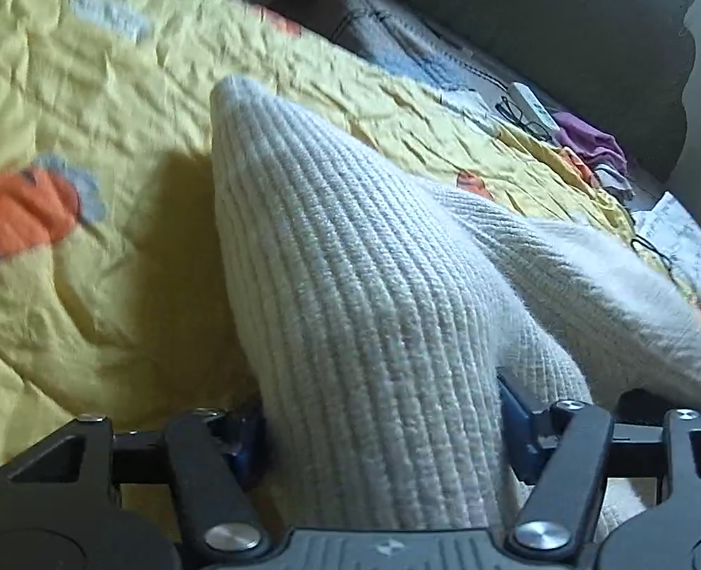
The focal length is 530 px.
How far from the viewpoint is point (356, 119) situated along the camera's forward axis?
17.41 inches

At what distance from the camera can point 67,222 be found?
194 millimetres

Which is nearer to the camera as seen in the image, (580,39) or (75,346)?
(75,346)

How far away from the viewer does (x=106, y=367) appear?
16.8 centimetres

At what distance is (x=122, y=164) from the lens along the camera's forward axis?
0.24 meters

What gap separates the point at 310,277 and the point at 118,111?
19.4 cm

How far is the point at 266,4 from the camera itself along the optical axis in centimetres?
119.9

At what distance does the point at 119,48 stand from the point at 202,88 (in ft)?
0.21

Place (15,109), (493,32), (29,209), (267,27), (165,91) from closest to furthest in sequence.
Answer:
(29,209)
(15,109)
(165,91)
(267,27)
(493,32)

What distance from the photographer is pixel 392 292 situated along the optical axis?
125 mm

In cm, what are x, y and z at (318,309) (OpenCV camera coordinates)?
(-0.8, 0.6, 12.8)

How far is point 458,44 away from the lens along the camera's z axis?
4.191 ft

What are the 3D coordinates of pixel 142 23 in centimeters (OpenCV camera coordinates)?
(-16.2, -19.4, 34.4)

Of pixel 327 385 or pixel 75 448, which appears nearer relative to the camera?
pixel 75 448

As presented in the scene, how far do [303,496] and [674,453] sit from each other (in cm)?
7.6

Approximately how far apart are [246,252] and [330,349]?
4.7 cm

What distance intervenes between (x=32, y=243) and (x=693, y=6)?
2.10 metres

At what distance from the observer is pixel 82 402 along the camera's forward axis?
154 mm

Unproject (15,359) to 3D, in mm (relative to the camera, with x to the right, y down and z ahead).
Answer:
(-109, 25, 146)

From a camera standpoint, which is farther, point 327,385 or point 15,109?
point 15,109

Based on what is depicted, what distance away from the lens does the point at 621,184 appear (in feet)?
3.51

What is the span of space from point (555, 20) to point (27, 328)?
5.403 feet

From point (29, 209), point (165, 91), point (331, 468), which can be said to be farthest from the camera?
point (165, 91)
